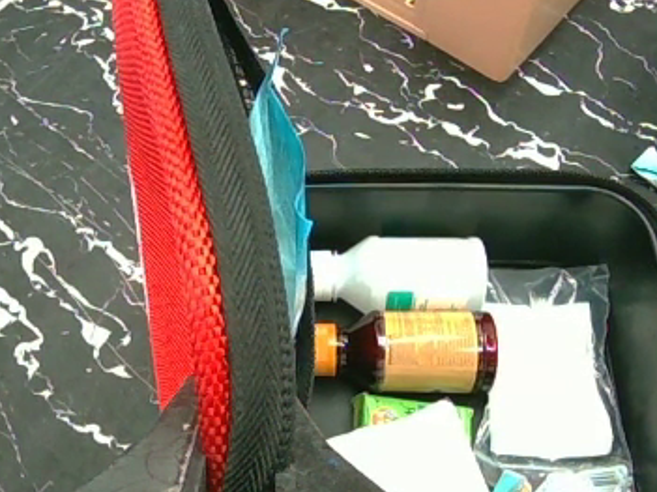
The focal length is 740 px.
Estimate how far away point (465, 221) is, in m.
0.41
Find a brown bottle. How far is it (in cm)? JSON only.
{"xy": [397, 350], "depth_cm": 37.9}
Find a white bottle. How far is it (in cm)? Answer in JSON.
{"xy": [388, 272], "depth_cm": 40.2}
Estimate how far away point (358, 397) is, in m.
0.40
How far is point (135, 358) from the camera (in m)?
0.44
